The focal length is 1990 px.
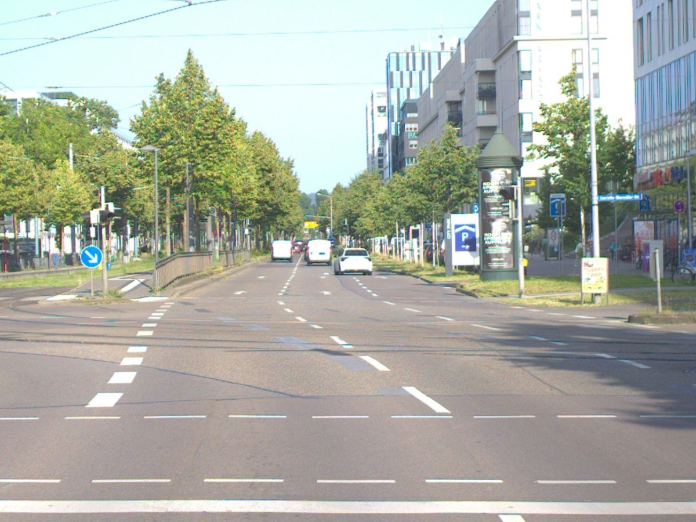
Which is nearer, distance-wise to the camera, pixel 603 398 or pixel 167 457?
pixel 167 457

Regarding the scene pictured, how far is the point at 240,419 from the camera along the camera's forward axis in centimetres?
1704

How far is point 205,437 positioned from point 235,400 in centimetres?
340

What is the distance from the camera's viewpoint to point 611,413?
17.7m

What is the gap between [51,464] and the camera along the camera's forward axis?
13806 millimetres

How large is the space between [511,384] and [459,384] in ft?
1.82

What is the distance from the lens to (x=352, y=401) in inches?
737

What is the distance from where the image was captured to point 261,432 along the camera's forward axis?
1596cm

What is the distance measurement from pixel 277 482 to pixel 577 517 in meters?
2.36

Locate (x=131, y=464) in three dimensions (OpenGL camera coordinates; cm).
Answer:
(-151, -142, -1390)

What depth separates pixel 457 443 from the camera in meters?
15.2

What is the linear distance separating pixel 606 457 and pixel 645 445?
986mm

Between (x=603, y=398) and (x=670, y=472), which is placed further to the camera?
(x=603, y=398)

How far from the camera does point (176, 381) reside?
21508 mm

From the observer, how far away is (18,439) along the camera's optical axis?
15461 millimetres

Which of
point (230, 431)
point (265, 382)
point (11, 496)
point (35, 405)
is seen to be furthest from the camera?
point (265, 382)

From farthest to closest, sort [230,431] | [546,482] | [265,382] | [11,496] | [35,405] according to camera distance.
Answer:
[265,382] → [35,405] → [230,431] → [546,482] → [11,496]

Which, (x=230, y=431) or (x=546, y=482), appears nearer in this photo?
(x=546, y=482)

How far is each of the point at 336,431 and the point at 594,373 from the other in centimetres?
672

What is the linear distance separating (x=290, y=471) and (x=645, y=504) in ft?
8.46

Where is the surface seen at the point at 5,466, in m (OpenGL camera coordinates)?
(-2.38, -1.42, -13.76)

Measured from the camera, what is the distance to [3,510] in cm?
1140

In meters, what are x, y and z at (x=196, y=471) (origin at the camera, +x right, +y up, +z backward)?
(-1.02, -1.41, -13.38)
